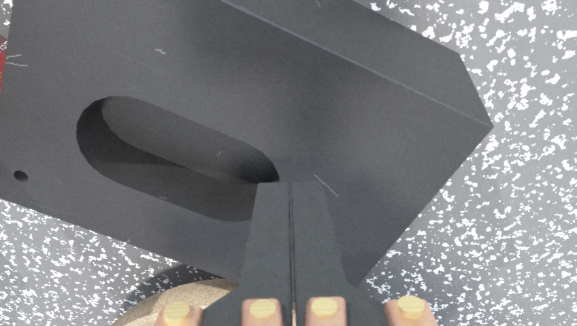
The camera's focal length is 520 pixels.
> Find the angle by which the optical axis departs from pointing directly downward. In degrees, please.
Approx. 36 degrees
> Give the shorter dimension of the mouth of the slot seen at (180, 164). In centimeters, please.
Approx. 3.6 centimetres
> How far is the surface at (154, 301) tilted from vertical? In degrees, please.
Approx. 16 degrees
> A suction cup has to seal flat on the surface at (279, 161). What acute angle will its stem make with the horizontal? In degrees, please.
Approx. 90 degrees
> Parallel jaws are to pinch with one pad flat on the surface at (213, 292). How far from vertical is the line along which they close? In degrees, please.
Approx. 77 degrees
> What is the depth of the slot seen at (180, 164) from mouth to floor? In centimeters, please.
Approx. 2.1 centimetres
